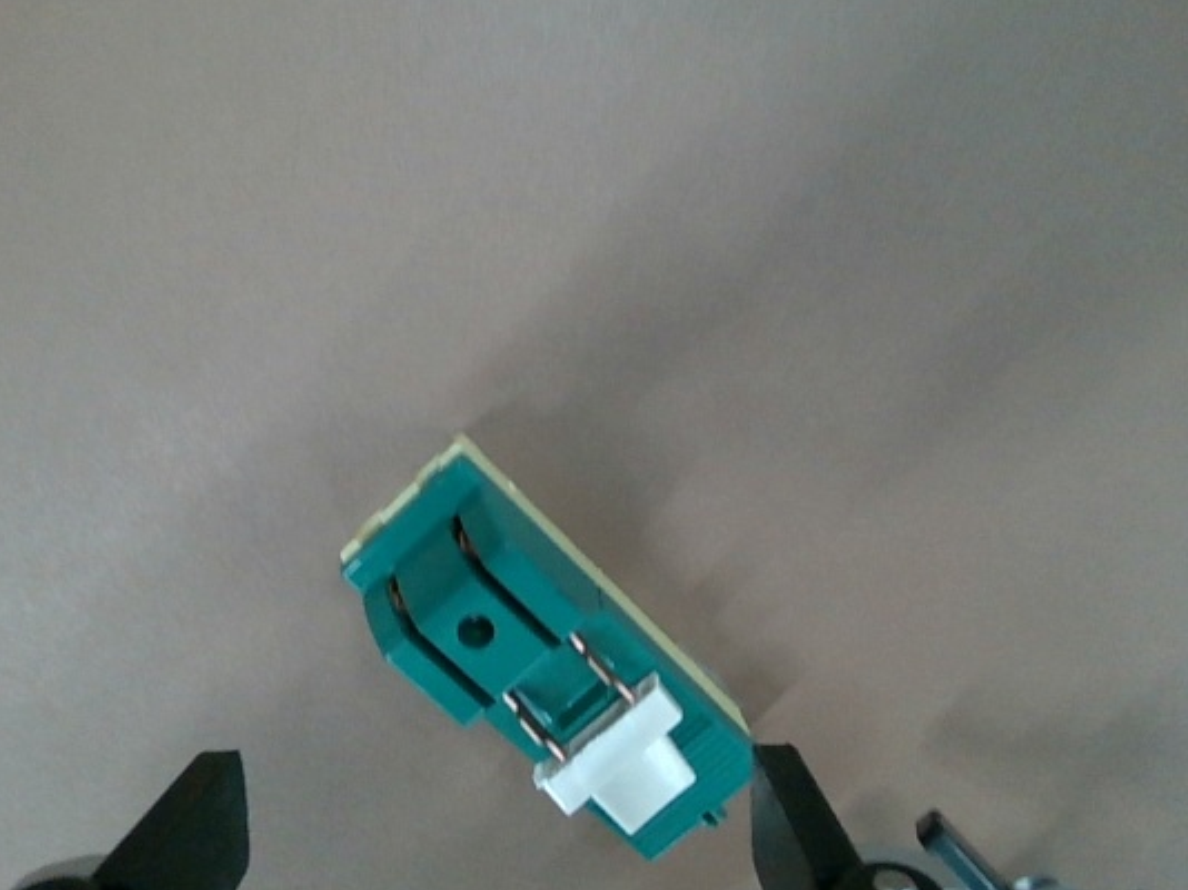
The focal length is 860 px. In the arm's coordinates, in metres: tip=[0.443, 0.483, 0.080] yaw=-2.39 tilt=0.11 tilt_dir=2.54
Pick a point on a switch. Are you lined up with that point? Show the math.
Switch: at (508, 601)
Going straight down, the gripper lands at: (504, 673)
Gap right in the picture ~ 0.001 m
Gap up in the picture ~ 0.017 m
Picture right, in the arm's axes = (cos(yaw), sin(yaw)) = (cos(-2.39), sin(-2.39)) = (-0.731, -0.683)
Picture up, in the arm's axes = (-sin(yaw), cos(yaw)) = (0.683, -0.731)
Move = gap right * picture right + gap up * picture up = 0.001 * (-0.731, -0.683) + 0.017 * (0.683, -0.731) = (0.011, -0.013) m
New position = tip + move = (0.443, 0.483) + (0.011, -0.013) = (0.454, 0.470) m
Length of the move = sqrt(0.011**2 + (-0.013)**2) = 0.017 m
Lined up (within 0.02 m)? 0.017 < 0.02, so yes
